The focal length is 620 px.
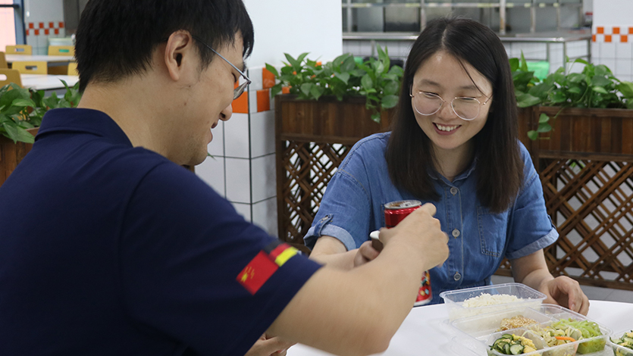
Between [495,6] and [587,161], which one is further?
[495,6]

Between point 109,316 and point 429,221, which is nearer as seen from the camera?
point 109,316

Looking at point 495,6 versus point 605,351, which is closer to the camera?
point 605,351

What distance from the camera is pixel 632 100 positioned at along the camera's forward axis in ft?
8.94

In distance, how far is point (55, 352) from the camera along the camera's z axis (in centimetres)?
72

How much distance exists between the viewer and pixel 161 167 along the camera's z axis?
0.72 m

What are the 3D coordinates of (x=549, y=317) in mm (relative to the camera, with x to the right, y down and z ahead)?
(485, 291, 1287)

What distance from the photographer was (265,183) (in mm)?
3613

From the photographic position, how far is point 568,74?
2.88 m

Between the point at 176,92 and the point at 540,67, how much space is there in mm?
6528

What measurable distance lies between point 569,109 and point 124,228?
2563 mm

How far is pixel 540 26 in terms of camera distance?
836 cm

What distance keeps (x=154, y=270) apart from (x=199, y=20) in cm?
35

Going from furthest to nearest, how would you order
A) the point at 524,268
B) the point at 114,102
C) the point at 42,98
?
the point at 42,98
the point at 524,268
the point at 114,102

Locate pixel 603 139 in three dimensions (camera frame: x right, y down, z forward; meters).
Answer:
(1.29, -0.17, 2.79)

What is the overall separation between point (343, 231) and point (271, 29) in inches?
90.9

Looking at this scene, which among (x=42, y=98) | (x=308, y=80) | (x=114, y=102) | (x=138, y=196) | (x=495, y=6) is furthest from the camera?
(x=495, y=6)

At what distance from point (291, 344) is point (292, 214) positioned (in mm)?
2590

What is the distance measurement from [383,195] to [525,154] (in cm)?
44

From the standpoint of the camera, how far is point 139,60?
829 mm

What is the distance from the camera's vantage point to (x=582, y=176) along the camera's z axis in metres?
2.96

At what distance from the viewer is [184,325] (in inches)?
27.8

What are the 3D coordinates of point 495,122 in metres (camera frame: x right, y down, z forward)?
(0.49, -0.15, 1.71)
